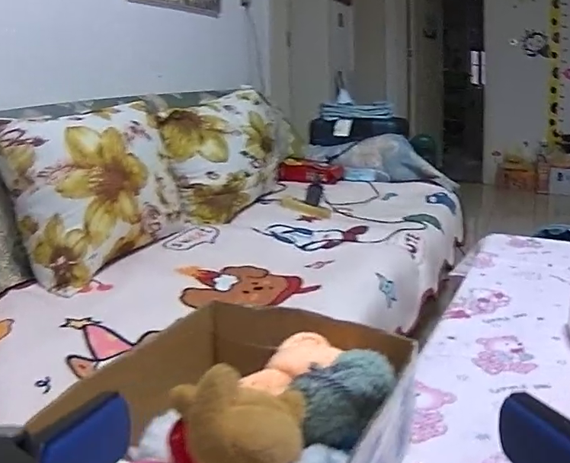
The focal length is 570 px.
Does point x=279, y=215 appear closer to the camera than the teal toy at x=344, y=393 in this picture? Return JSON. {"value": false}
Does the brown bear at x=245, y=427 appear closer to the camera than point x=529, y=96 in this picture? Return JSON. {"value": true}
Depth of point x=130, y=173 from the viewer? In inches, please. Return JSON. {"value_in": 47.8}
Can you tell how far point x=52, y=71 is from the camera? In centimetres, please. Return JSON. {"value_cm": 136.4}
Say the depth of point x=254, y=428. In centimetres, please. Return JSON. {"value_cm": 31.1}
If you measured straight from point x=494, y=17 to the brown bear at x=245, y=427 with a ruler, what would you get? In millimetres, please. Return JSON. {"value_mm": 4011}
